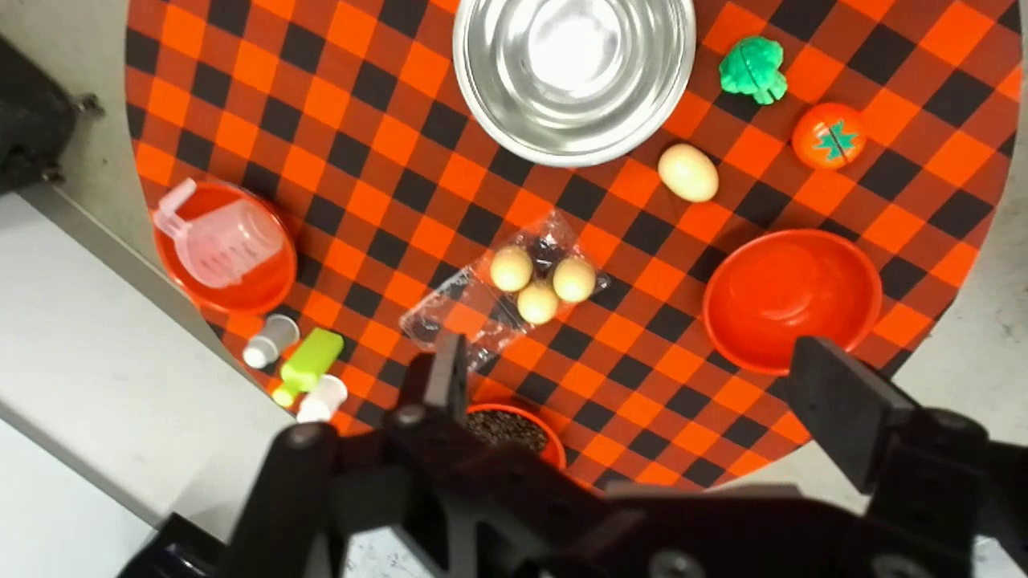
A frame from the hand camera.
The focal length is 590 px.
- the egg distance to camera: 55.1cm.
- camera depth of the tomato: 52.1cm.
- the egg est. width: 6.3cm.
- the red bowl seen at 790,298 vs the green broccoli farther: The red bowl.
